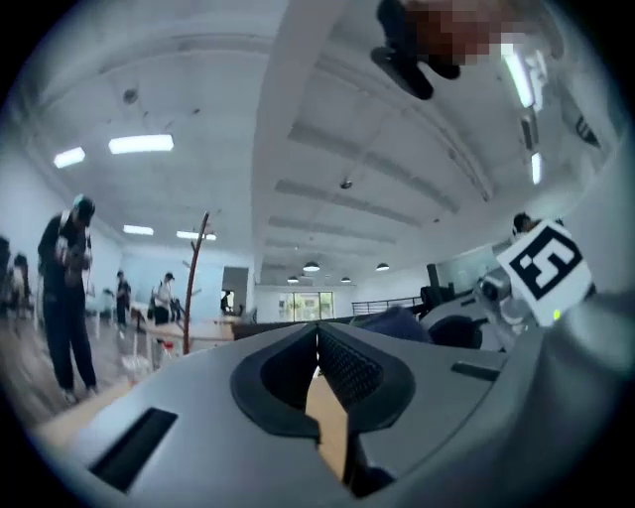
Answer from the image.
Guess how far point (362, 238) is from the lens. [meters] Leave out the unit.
6.11
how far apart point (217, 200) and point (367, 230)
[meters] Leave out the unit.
5.02
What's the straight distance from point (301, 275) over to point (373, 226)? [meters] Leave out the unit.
3.94
